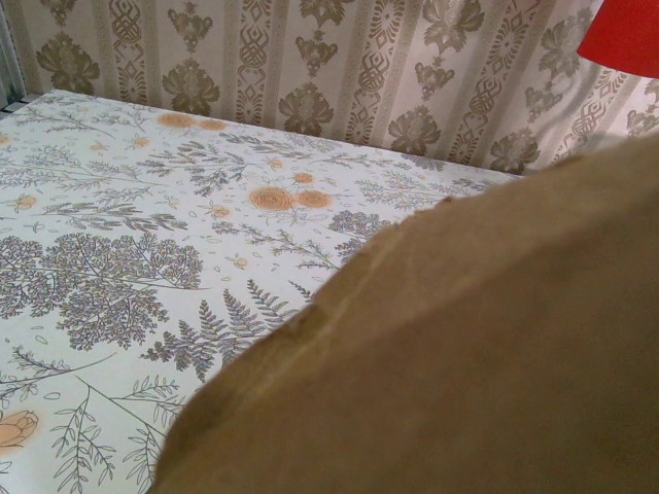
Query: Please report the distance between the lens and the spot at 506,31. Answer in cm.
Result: About 44.5 cm.
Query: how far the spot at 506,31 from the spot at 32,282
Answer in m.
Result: About 0.505 m.
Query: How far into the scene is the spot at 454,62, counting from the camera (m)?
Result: Close to 0.465 m.
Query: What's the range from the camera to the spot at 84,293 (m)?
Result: Roughly 0.254 m.
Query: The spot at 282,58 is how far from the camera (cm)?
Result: The depth is 46.3 cm.
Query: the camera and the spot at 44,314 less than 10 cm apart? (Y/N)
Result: N.
